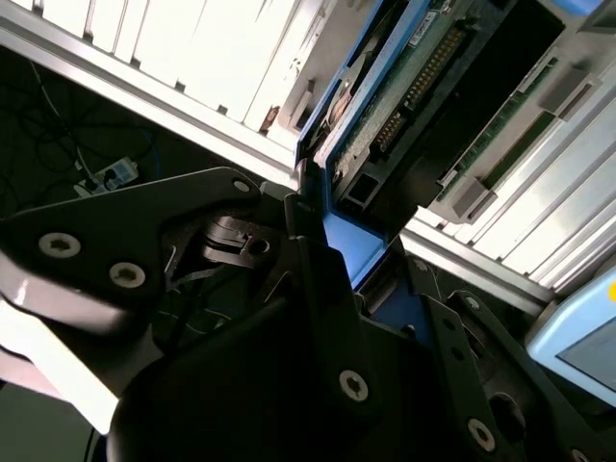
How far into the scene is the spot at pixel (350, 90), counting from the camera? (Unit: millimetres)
178 millimetres, roughly.
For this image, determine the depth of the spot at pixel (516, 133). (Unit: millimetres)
Approximately 325 millimetres.
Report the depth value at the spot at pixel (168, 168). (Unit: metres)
Close to 1.265 metres.
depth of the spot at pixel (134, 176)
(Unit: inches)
Its depth is about 50.1 inches.
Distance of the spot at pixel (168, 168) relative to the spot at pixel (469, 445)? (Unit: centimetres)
Approximately 131.6 centimetres.
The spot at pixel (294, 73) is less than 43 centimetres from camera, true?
yep
